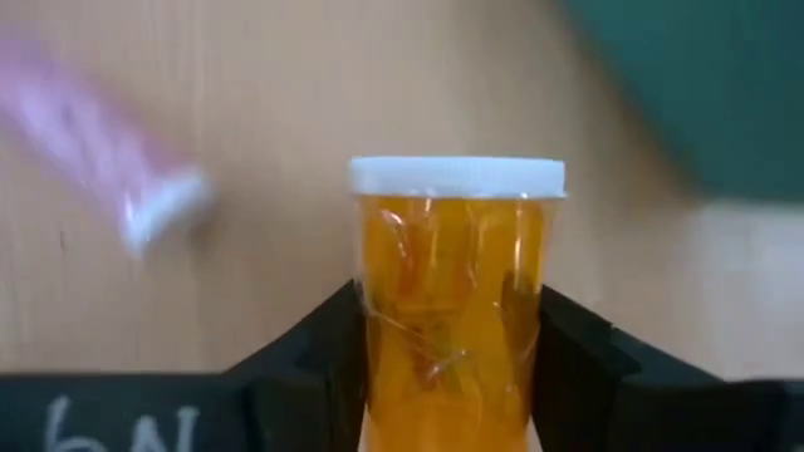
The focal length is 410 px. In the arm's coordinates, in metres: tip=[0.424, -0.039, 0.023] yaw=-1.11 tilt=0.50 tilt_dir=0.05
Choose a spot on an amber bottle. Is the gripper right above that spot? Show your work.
Amber bottle: at (455, 301)
Spot straight below the gripper: (440, 294)
Error right in the picture ≈ -0.007 m (measured parallel to the ground, though from here the point appears right of the landing spot)
Error up in the picture ≈ 0.001 m
Picture right, in the arm's axes = (cos(yaw), sin(yaw)) = (cos(-1.11), sin(-1.11)) = (0.445, -0.896)
Picture up, in the arm's axes = (-sin(yaw), cos(yaw)) = (0.896, 0.445)
Move = error right × picture right + error up × picture up = -0.007 × (0.445, -0.896) + 0.001 × (0.896, 0.445) = (-0.002, 0.007) m
New position = tip + move = (0.424, -0.039) + (-0.002, 0.007) = (0.422, -0.032) m
Length of the move = √((-0.002)² + 0.007²) = 0.007 m
Lined up (within 0.02 m)? 0.007 < 0.02, so yes
